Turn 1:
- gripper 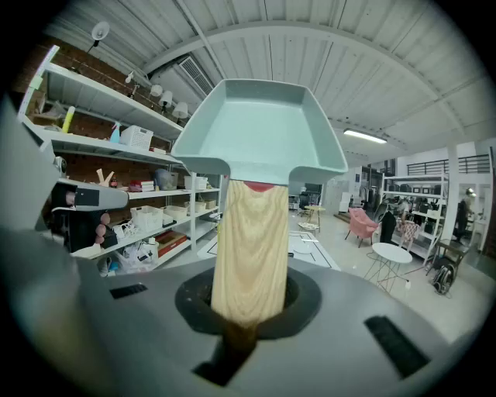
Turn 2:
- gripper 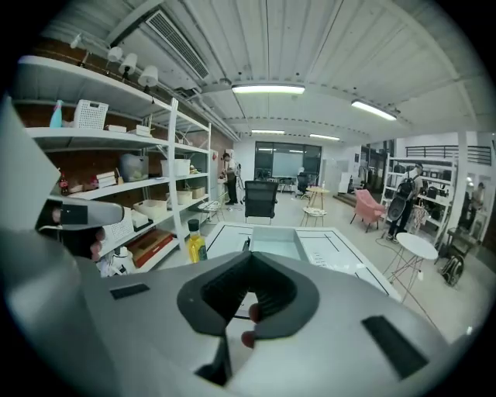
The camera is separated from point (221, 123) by 11 ft.
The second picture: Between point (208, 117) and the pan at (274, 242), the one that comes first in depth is the pan at (274, 242).
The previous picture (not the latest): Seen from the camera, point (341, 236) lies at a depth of 9 ft.
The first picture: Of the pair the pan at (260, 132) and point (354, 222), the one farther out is point (354, 222).
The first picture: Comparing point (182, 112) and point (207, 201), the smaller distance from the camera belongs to point (182, 112).
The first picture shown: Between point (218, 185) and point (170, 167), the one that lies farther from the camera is point (218, 185).
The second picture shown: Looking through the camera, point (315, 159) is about 16 ft away.
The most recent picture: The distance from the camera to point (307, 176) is 15 ft.
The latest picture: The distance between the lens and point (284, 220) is 9 ft.
